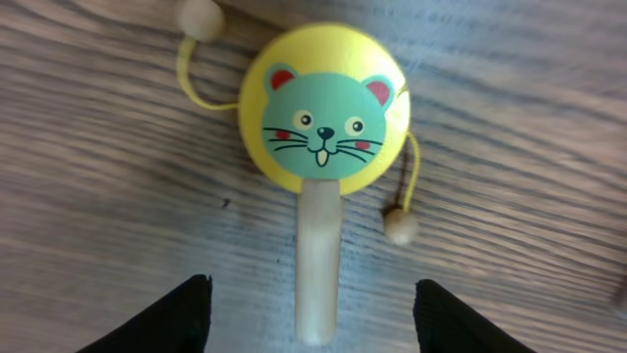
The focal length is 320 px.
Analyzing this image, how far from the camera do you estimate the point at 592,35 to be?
0.309 ft

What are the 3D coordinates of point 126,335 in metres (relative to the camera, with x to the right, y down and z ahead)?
(-0.036, 0.030, 0.060)

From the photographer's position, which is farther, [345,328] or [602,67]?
[345,328]

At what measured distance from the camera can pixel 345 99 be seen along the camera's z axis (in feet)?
0.30

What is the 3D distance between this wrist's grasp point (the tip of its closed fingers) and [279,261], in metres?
0.03

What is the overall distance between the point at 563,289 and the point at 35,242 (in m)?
0.20

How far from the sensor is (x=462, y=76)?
0.323 ft

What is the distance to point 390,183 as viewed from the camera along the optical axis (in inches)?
4.34

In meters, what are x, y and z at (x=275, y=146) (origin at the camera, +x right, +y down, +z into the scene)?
(-0.012, -0.009, 0.096)

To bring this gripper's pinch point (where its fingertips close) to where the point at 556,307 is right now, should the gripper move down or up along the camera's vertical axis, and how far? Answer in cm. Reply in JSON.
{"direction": "down", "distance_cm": 1.9}

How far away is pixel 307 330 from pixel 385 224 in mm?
46

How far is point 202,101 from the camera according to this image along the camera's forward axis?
0.10 m

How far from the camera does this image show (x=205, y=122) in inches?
4.09

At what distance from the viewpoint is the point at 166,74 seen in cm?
9.9

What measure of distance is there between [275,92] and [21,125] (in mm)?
88

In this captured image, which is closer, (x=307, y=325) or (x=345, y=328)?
(x=307, y=325)

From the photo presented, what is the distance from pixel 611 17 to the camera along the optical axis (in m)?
0.09

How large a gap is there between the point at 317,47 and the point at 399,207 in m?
0.06

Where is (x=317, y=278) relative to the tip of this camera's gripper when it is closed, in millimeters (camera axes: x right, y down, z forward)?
(2, 0, 9)

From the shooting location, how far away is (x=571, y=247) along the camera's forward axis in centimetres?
11.8

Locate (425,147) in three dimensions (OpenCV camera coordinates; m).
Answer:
(0.037, -0.010, 0.106)

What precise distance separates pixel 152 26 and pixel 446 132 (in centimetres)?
9.7

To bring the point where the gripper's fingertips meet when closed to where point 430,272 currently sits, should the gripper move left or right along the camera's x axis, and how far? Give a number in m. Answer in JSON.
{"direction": "right", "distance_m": 0.045}

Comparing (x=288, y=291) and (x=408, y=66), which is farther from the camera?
(x=288, y=291)
